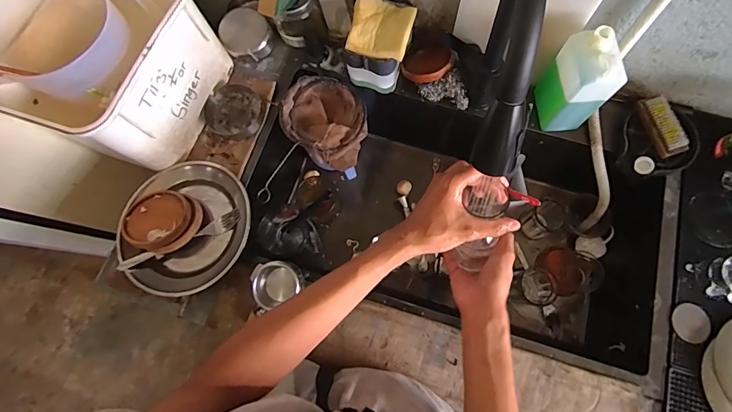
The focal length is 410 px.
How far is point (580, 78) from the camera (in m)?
0.618
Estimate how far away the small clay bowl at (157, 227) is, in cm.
64.7
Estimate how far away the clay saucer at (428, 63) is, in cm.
75.2
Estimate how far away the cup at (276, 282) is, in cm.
59.9
